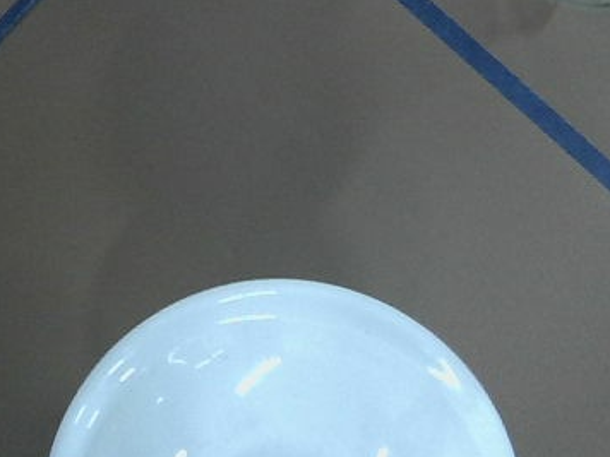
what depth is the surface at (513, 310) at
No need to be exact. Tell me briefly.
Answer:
Somewhere near 35 cm.
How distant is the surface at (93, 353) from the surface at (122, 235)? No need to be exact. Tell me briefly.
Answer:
It comes to 5 cm.
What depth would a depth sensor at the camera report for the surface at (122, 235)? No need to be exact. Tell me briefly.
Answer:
Roughly 34 cm.
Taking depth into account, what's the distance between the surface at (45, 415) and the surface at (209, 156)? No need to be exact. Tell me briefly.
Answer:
My estimate is 13 cm.
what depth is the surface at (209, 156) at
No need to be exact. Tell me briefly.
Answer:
Close to 34 cm.
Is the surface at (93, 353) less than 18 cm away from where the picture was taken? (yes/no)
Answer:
no
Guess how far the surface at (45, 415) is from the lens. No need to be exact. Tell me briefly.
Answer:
33 cm.
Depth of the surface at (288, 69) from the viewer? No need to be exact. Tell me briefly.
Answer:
Roughly 34 cm from the viewpoint.
